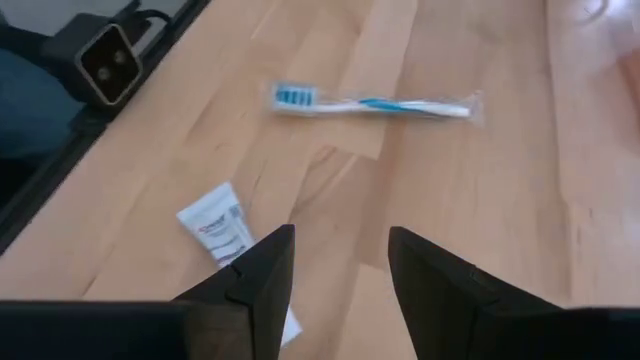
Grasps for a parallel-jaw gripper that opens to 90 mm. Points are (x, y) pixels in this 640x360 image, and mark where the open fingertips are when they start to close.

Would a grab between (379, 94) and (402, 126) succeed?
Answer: Yes

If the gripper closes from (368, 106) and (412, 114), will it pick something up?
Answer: No

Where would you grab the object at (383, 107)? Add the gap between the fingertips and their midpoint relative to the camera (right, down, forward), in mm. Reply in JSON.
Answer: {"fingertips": [[370, 95], [376, 124]], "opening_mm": 31, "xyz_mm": [44, -58, 259]}

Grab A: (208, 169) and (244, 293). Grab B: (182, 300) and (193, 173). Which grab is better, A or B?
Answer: A

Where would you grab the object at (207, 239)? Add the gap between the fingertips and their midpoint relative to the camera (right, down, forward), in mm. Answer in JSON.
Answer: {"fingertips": [[178, 253], [260, 204]], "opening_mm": 55, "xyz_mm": [-59, 28, 199]}

